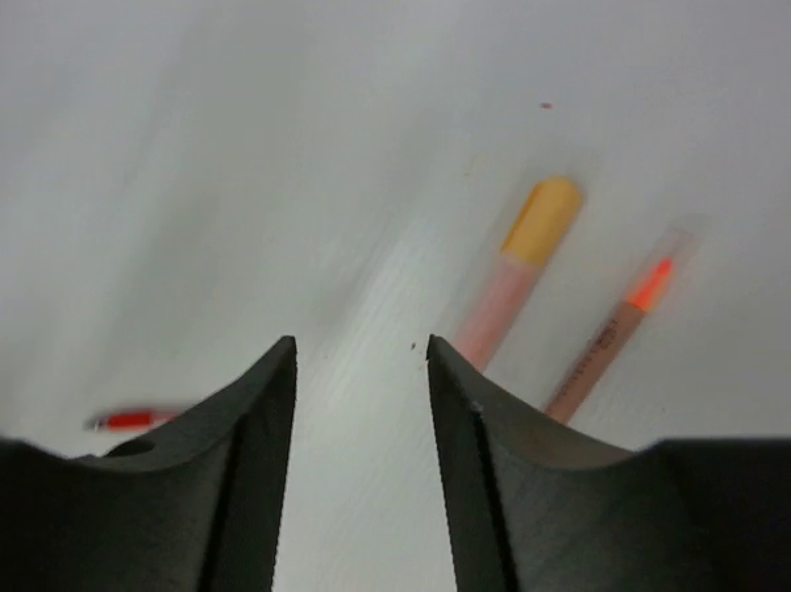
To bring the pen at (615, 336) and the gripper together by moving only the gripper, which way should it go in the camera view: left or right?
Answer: Right
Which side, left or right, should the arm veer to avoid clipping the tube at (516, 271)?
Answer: Left
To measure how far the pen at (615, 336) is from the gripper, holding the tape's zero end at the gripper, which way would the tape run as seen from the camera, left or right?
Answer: Right
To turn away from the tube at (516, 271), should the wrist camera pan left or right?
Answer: Left
